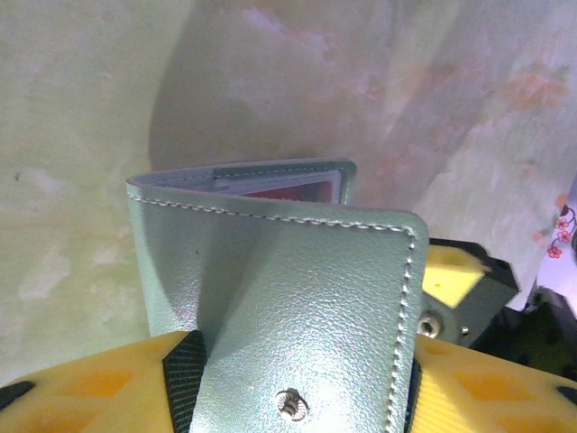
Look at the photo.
Is the red card a place that the grey-teal holder @ [297, 299] reaches by moving closer to the camera or farther from the camera?
=> farther
is the gripper on target to within 0.93 centimeters relative to the red card? (Y/N)
=> N
Should the gripper move down or up in the image if it needs to back off from the grey-teal holder @ [297, 299]?
=> down
